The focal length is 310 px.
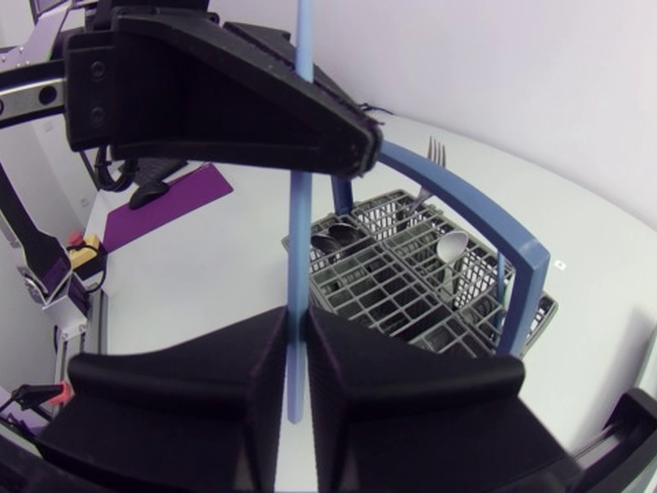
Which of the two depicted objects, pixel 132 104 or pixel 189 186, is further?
pixel 189 186

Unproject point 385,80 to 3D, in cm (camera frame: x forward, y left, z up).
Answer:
(86.3, -18.7, 51.5)

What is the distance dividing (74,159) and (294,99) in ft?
9.898

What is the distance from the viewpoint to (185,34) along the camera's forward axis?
0.060 meters

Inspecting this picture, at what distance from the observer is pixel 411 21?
2.103 feet

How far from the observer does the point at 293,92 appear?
61mm

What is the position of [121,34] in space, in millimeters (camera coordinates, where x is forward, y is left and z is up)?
(58, 58, 60)

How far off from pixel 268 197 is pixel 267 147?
0.570 meters

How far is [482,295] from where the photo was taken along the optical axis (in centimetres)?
21.0

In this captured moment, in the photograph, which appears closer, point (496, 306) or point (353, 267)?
point (496, 306)

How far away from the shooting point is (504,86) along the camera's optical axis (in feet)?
1.784

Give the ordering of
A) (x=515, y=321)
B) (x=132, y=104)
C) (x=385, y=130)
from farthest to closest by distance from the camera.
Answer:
1. (x=385, y=130)
2. (x=515, y=321)
3. (x=132, y=104)

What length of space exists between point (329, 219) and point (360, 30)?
2.715ft

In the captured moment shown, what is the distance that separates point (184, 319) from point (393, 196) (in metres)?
0.325

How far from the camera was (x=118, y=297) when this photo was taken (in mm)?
456

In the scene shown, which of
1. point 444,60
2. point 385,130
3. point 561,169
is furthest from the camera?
point 385,130

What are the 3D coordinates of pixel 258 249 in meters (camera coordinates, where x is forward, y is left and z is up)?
(0.497, 0.114, -0.006)

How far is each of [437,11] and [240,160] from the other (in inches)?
30.75

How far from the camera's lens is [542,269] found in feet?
0.382

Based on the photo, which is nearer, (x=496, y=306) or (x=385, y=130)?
(x=496, y=306)

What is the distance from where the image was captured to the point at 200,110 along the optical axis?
78mm

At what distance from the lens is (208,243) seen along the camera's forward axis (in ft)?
1.759

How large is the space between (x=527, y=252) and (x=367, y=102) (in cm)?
101.3
